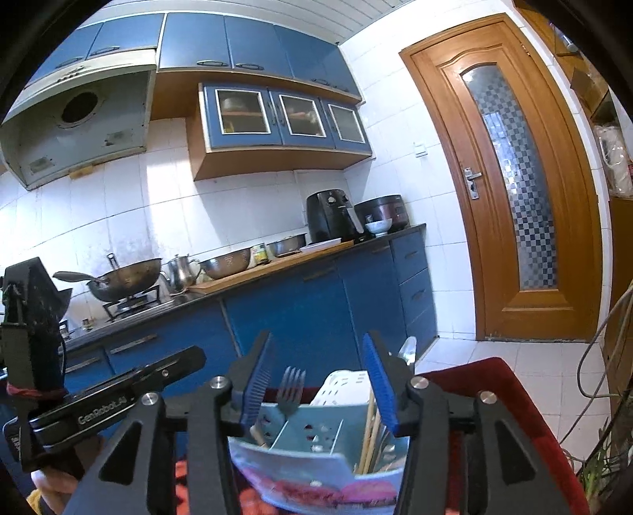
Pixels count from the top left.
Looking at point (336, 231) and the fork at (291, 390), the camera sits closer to the fork at (291, 390).
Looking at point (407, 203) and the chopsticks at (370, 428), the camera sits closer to the chopsticks at (370, 428).
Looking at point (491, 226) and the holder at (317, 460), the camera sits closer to the holder at (317, 460).
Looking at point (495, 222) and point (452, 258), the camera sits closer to point (495, 222).
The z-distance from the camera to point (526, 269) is 97.9 cm.
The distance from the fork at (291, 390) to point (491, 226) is 136.7 cm.
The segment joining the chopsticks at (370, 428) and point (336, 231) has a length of 107.9 cm.
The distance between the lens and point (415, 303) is 133.3 cm.
